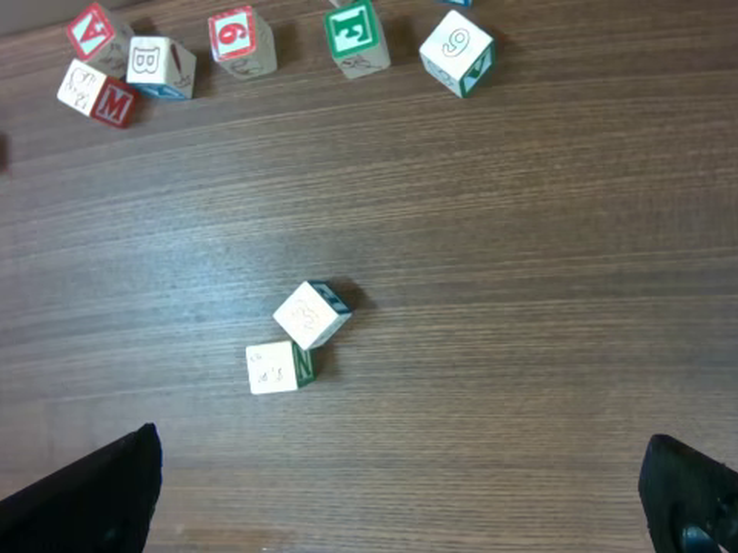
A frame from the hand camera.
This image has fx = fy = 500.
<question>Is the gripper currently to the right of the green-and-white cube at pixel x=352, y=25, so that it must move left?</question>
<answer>Yes</answer>
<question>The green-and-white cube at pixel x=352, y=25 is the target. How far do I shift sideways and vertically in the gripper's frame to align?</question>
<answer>0.030 metres left and 0.084 metres up</answer>
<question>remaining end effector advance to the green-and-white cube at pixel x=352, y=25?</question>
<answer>0.254 metres</answer>
